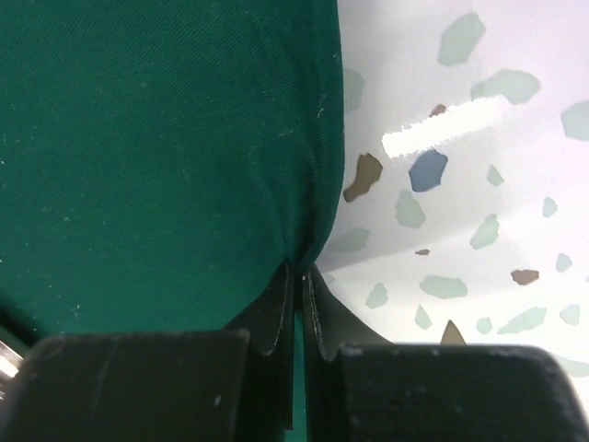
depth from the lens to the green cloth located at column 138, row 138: 11.9cm.
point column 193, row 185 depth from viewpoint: 12.8cm.
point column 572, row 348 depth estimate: 16.9cm.
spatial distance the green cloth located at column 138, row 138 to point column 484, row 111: 11.2cm.
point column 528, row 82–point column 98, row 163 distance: 14.1cm.
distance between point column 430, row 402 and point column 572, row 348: 18.6cm.
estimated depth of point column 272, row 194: 12.8cm.
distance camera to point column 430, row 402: 3.0cm.
